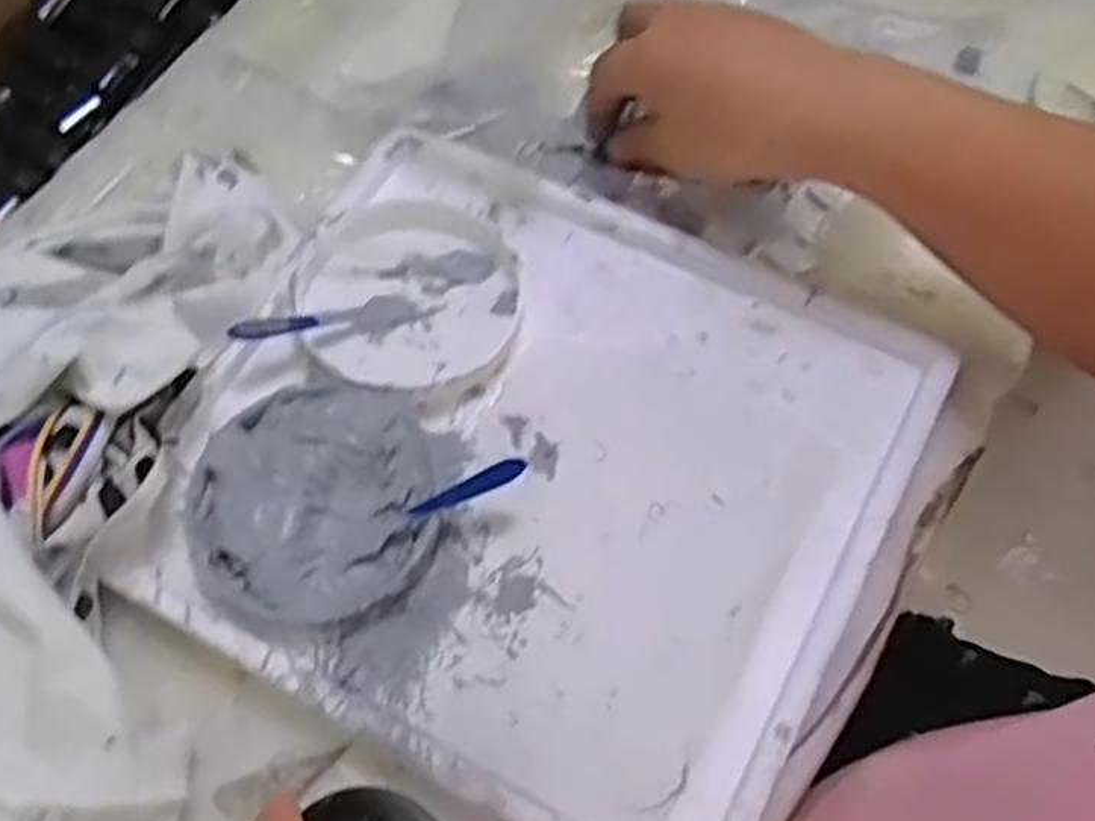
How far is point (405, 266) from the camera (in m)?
0.42
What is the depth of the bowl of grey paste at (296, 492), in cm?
38.3
